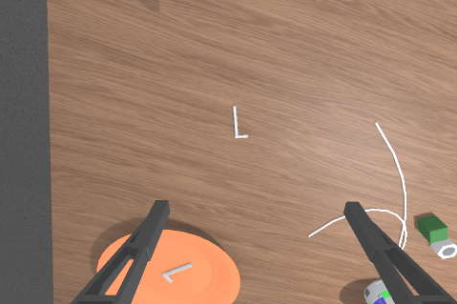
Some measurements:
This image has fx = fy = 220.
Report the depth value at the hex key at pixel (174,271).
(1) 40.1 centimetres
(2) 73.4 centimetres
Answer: 1
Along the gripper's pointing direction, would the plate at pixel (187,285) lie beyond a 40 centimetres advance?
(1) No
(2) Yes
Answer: 1
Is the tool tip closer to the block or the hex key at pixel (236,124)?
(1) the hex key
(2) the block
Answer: 1
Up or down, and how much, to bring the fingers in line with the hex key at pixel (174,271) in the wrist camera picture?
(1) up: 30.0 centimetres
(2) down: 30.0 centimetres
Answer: 2
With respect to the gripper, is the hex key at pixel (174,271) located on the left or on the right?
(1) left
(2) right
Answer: 1
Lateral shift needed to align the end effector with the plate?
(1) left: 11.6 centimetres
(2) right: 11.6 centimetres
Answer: 1
